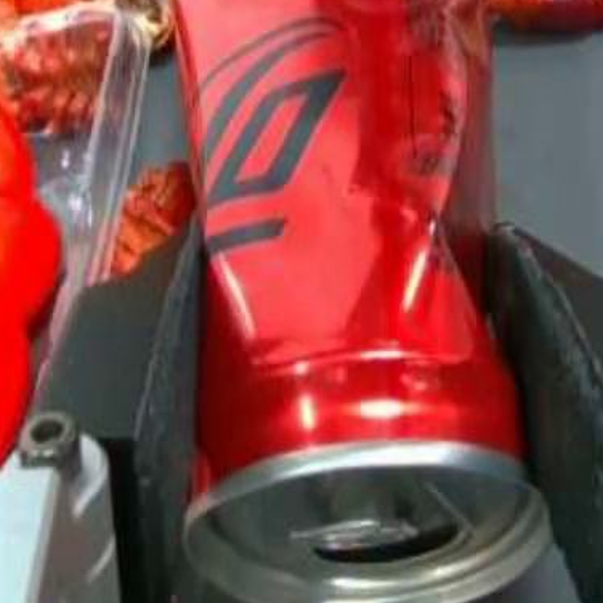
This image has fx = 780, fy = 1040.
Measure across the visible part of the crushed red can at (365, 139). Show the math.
True size ≈ 4.8 cm
Opposite edges: (193, 160), (489, 125)
Size in the image = √((489 − 193)² + (160 − 125)²) = 298 px
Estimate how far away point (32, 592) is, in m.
0.068
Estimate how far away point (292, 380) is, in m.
0.107
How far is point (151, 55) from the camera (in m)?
0.229
